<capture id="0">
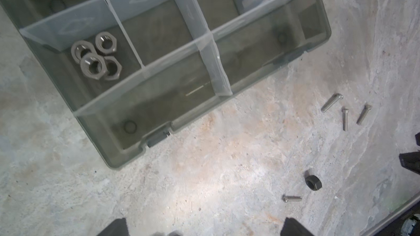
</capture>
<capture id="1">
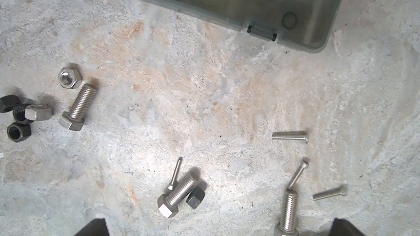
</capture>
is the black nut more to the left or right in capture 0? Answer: right
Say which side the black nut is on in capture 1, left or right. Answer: left
